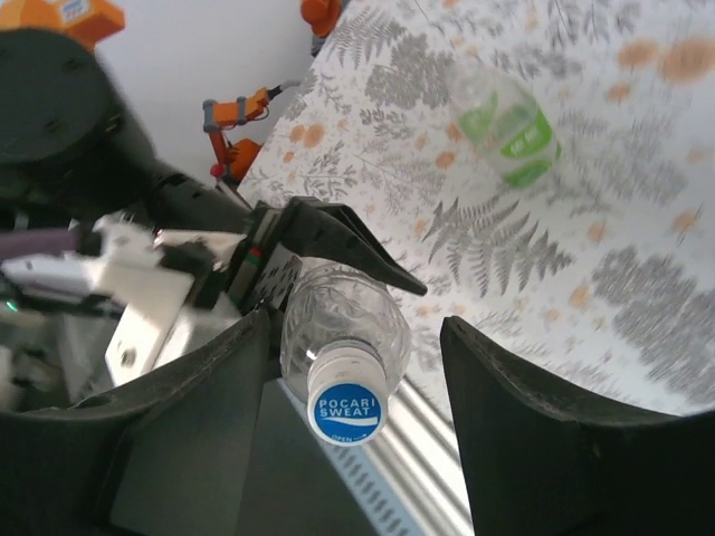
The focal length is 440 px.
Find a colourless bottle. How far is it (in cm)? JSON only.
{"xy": [341, 324], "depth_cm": 19.2}
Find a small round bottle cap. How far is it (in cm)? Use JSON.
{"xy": [346, 409], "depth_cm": 15.6}
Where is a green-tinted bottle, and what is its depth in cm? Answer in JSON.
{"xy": [508, 123], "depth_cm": 33.6}
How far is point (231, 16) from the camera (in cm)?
65.4
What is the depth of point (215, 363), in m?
0.097
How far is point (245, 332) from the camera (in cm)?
12.2
